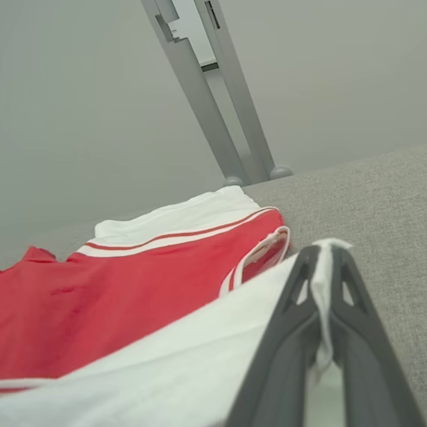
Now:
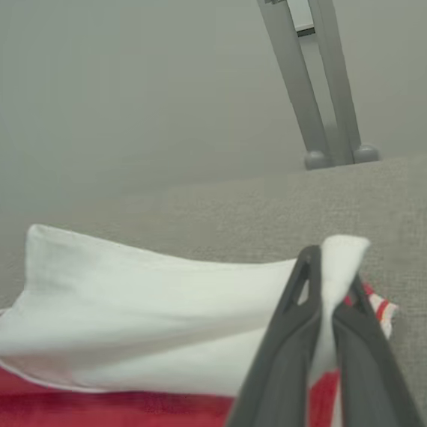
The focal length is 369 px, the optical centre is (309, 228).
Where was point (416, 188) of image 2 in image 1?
[314, 196]
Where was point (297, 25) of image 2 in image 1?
[200, 60]
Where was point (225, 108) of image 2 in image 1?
[138, 142]
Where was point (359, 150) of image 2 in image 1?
[274, 172]
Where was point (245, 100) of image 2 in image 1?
[157, 133]
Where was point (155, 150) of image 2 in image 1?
[66, 189]
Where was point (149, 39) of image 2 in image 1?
[51, 79]
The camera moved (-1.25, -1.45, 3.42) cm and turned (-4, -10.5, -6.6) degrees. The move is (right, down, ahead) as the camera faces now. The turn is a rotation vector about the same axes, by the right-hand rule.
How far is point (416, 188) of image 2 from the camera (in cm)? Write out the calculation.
In image 1: (314, 196)
Lens distortion: small
Without the rotation = (314, 196) rotated by (4, 10.5, 6.6) degrees = (388, 174)
Disparity in x = 388 − 416 = -28 px
Pixels from centre = 388 − 309 = 79 px
Depth = (focal length × move right − pixels from centre × move ahead) ÷ disparity = (369 × (-1.25) − 79 × 3.42) ÷ (-28) = (-461.25 − 270.18) ÷ (-28) = -731.43 ÷ (-28) = 26.1 cm
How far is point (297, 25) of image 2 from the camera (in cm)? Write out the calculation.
In image 1: (200, 60)
Lens distortion: small
Without the rotation = (200, 60) rotated by (4, 10.5, 6.6) degrees = (289, 26)
Disparity in x = 289 − 297 = -8 px, too small to triangulate
Depth ≈ 49.1 cm
